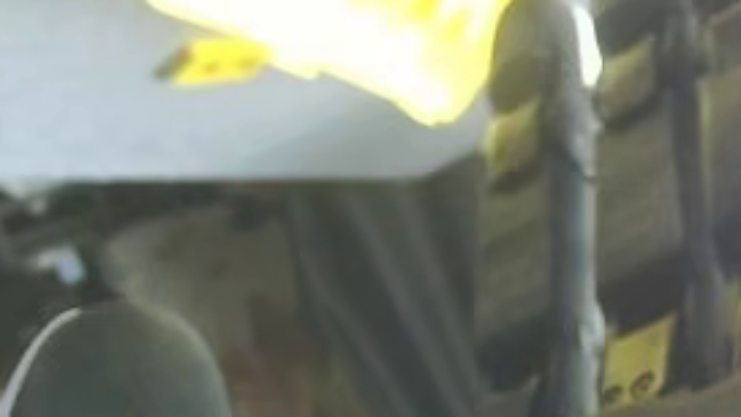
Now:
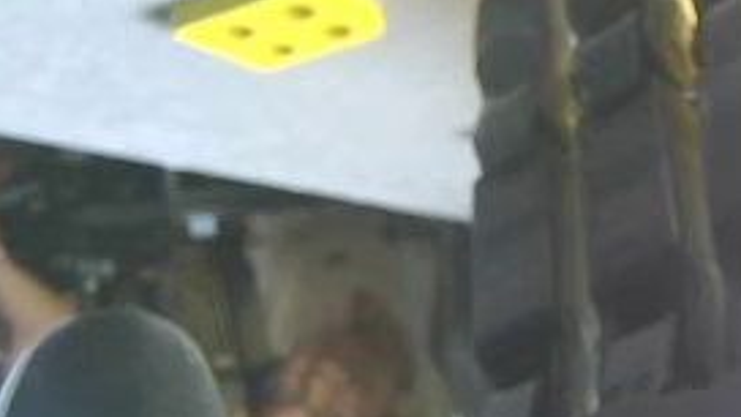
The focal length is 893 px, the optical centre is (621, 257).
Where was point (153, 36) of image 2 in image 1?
out of view
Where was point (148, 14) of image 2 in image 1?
out of view
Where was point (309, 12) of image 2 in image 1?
out of view
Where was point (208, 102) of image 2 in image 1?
out of view
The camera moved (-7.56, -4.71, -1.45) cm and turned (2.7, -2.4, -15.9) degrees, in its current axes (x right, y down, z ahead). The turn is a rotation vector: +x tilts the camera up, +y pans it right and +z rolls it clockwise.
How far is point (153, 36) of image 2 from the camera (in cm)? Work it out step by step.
Match in image 1: out of view, so can't triangulate
Depth by eye ≈ 23.2 cm
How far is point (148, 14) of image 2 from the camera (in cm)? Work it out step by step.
Match in image 1: out of view, so can't triangulate
Depth by eye ≈ 22.2 cm
